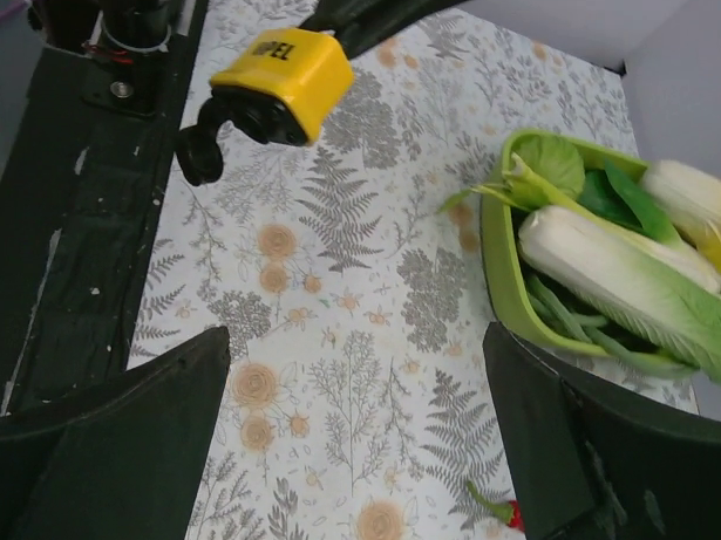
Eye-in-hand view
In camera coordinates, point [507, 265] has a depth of 0.49 m.
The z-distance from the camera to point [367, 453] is 0.43 m.
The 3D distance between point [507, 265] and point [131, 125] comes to 0.41 m.
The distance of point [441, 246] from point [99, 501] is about 0.50 m.
